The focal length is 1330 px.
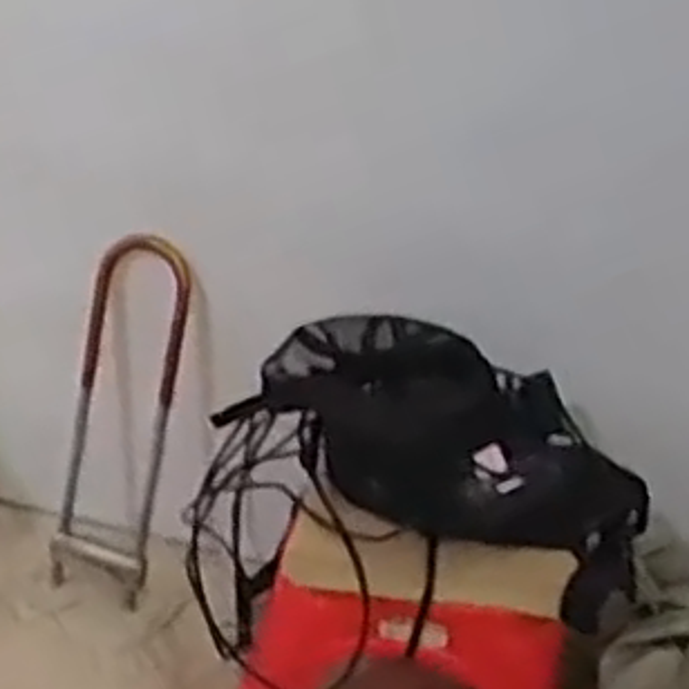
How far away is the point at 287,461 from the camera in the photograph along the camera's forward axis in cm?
126.5

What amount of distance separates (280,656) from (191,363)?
1.317ft

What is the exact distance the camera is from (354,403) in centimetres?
125.1

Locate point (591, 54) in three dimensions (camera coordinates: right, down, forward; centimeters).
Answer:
(31.3, -36.4, 176.2)

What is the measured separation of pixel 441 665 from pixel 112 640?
395 millimetres

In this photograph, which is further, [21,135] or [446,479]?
[21,135]

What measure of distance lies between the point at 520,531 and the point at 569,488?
0.060 m

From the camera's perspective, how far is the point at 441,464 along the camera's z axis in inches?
47.93

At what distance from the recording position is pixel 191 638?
1395 millimetres

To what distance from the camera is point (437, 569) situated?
3.884 feet

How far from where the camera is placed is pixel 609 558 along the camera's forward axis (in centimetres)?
122.1

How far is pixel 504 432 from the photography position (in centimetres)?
121.6

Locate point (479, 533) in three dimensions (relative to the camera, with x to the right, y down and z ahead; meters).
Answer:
(0.124, 0.174, 1.215)

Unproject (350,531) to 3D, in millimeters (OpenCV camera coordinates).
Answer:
(5, 165, 1165)

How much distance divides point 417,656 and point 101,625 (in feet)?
1.342

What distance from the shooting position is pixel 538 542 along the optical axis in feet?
3.985

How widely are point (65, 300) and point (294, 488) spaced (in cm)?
45.9

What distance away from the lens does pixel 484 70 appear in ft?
6.374

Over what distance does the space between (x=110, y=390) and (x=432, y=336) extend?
1.455 ft
